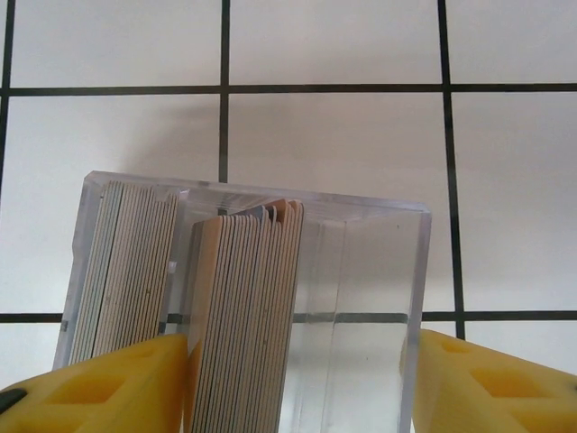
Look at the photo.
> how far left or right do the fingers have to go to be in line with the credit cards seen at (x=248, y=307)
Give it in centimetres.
left: 1.2 centimetres
